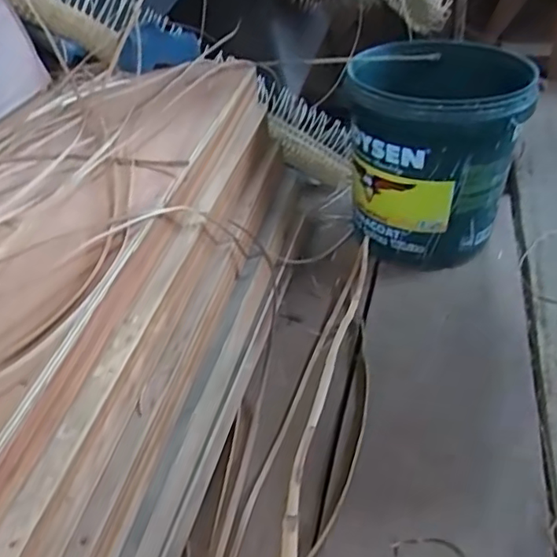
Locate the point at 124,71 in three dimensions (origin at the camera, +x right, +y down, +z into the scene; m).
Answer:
(-0.261, -0.350, 1.046)

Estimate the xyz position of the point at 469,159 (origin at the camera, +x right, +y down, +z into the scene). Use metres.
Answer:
(0.315, -0.197, 1.029)

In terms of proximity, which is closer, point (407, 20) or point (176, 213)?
point (176, 213)

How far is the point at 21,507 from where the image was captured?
47.3 cm

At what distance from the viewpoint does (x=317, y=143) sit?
137.6 centimetres

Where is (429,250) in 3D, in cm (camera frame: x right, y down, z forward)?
(27.8, -5.1, 114.6)

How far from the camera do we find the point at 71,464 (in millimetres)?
526

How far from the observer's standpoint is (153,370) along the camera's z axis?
65.6cm

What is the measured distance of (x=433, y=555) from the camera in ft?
2.291

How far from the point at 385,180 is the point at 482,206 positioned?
180 mm

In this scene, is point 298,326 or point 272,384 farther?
point 298,326

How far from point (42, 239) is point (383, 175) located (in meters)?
0.650

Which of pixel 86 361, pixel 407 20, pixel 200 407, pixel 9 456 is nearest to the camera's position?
pixel 9 456

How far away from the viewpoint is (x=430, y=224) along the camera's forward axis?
1.099m

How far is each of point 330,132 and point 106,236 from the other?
0.838 m

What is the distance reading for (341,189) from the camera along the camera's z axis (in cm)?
143.4

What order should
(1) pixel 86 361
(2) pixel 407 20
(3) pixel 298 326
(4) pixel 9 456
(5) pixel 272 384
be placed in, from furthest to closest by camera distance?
(2) pixel 407 20, (3) pixel 298 326, (5) pixel 272 384, (1) pixel 86 361, (4) pixel 9 456

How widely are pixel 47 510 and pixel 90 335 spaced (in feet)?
0.527

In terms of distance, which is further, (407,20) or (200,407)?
(407,20)

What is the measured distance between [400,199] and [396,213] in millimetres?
29

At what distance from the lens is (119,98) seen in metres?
0.965

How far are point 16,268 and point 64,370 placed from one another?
0.384 ft

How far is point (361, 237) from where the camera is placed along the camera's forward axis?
1.214 m
